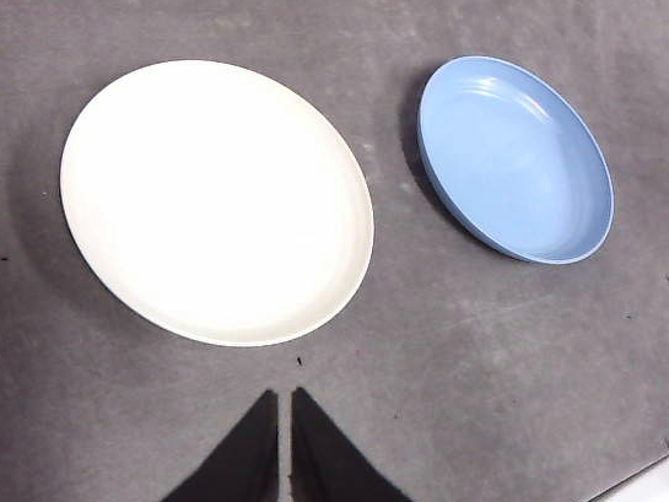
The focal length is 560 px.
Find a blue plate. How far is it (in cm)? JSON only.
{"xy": [517, 160], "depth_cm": 49.9}
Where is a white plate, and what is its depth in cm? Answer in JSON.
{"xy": [216, 200], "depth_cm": 37.1}
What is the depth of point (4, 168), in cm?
33.2
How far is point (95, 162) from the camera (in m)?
0.339
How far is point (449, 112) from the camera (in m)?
0.484
